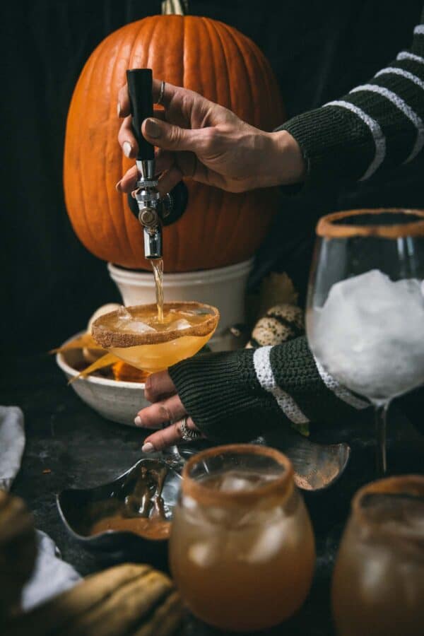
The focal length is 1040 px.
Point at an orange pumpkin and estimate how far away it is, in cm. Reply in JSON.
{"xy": [106, 162], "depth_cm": 123.1}
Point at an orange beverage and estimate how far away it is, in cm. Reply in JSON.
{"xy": [155, 333], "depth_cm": 102.2}
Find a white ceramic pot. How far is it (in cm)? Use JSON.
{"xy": [193, 290], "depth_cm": 126.7}
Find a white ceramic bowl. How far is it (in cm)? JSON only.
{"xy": [104, 391], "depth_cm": 114.7}
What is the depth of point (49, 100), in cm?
141.0
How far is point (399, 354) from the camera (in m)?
0.794
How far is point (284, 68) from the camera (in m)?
1.369
